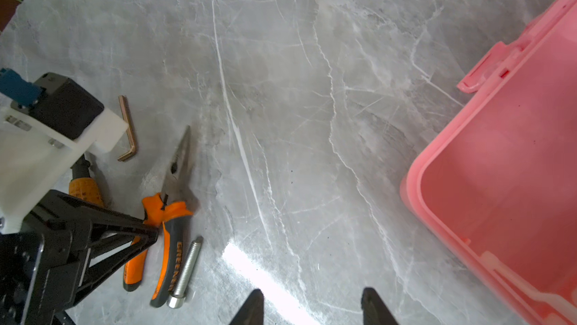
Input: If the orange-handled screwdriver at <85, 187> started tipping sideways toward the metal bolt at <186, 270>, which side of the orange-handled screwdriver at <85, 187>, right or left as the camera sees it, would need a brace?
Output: Right
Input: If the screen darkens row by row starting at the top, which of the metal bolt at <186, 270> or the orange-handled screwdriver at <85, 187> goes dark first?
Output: The orange-handled screwdriver
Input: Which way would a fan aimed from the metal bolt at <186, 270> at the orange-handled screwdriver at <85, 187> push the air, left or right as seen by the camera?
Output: Left
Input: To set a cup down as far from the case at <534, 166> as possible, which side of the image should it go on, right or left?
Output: Left
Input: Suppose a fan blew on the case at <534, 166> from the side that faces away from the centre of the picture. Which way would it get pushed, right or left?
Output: Left
